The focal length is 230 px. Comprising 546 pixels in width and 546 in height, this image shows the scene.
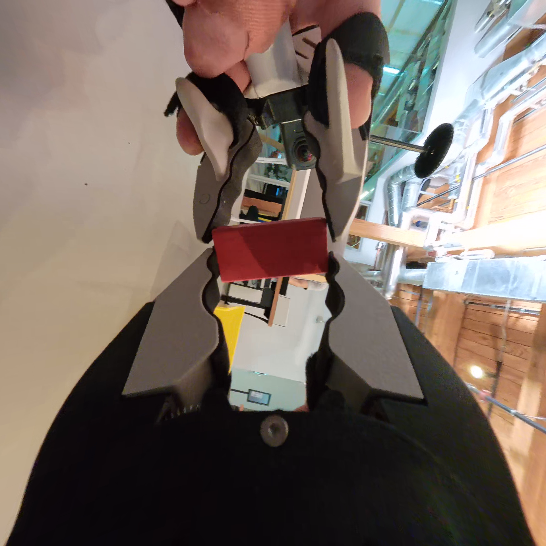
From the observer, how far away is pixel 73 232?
168 millimetres

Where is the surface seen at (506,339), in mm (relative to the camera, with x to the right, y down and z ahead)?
(2506, 719, 2460)

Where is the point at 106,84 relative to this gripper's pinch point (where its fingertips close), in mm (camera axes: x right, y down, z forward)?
(-123, -123, 16)

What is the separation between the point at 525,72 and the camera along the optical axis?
2.22 meters

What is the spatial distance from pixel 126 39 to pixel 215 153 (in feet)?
0.50

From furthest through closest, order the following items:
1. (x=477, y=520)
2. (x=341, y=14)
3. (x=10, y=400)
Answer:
(x=10, y=400) → (x=341, y=14) → (x=477, y=520)

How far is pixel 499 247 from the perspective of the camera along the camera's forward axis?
87.56 inches

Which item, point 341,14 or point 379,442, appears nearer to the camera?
point 379,442

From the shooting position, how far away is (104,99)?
0.17m

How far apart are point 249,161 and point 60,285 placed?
0.16m

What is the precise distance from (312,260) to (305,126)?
0.255 feet

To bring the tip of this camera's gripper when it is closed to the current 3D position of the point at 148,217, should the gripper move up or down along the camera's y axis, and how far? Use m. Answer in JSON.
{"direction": "up", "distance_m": 0.048}

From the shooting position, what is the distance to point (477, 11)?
298.4cm

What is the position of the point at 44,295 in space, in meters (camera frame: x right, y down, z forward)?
(-0.156, 0.016, 0.156)

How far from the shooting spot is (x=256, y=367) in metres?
4.89

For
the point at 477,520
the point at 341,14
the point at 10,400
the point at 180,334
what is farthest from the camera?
the point at 10,400

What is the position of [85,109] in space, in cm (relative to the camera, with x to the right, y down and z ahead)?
(-12.8, -11.2, 15.6)

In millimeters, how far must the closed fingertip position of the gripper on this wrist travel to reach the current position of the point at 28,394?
199

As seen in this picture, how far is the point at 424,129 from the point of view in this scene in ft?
10.09

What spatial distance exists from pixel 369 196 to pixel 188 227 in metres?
5.07

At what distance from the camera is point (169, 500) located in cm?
4.0

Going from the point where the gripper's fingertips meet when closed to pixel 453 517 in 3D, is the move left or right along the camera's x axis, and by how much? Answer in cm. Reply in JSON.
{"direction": "right", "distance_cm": 3.0}

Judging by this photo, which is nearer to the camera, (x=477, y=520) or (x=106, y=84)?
(x=477, y=520)

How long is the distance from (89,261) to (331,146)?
0.662ft

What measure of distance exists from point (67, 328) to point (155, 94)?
8.96 inches

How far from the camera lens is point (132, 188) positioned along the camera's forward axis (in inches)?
8.66

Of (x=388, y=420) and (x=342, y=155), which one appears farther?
(x=342, y=155)
